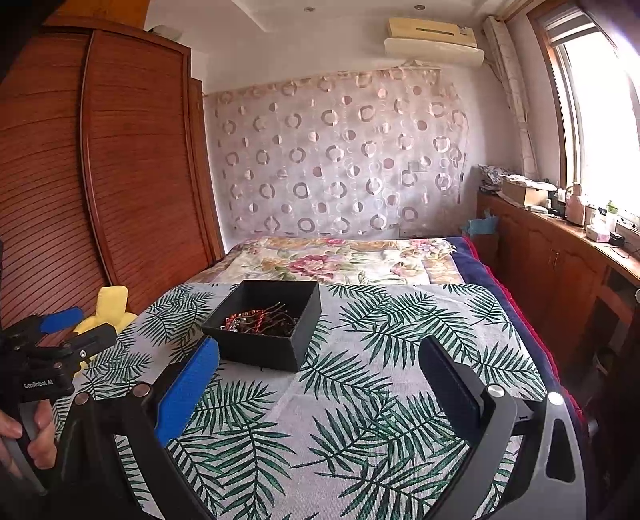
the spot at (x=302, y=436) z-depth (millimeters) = 197
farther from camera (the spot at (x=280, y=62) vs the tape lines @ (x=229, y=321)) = no tape lines visible
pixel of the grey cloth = (x=360, y=380)
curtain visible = yes
